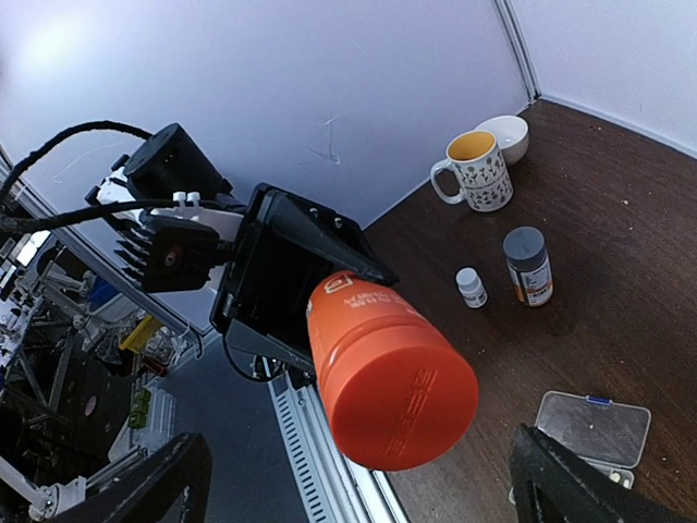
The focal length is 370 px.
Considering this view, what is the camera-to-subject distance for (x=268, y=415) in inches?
22.46

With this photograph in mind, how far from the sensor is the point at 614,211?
0.472m

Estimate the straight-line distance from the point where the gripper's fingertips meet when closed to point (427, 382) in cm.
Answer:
3.2

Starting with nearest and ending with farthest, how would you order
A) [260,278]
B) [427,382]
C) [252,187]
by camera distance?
[427,382] < [260,278] < [252,187]

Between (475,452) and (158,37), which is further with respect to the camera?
(158,37)

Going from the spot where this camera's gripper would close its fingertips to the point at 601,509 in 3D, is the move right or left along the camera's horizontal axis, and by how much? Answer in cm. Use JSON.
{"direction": "right", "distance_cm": 4.8}

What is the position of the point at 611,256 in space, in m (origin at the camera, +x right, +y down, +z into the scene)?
(0.364, -0.003, 0.435)

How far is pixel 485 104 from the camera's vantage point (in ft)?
2.543

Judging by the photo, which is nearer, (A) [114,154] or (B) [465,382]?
(B) [465,382]

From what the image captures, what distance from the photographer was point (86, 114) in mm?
499

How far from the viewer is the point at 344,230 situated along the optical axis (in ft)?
0.743

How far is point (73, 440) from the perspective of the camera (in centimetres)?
237.9

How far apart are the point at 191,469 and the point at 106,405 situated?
329.8cm

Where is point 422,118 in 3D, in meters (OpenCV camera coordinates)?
(0.146, -0.300, 0.744)

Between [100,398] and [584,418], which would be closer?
[584,418]

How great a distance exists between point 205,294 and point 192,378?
19.2cm

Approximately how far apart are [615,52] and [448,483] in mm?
746

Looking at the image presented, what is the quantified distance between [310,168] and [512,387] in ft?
1.759

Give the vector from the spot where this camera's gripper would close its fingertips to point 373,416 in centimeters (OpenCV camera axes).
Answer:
(0.4, -0.5, 1.7)

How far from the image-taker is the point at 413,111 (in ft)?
2.391

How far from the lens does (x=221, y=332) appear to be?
0.737ft

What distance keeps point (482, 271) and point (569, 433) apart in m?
0.277

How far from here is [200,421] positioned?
2.101 ft

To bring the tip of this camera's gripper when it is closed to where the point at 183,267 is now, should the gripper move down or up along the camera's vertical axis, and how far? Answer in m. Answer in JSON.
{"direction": "up", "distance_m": 0.050}

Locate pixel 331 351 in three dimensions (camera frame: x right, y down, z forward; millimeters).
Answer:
(-8, 32, 126)

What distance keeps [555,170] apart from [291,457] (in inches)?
25.77

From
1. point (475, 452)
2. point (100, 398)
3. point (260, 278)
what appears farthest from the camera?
point (100, 398)
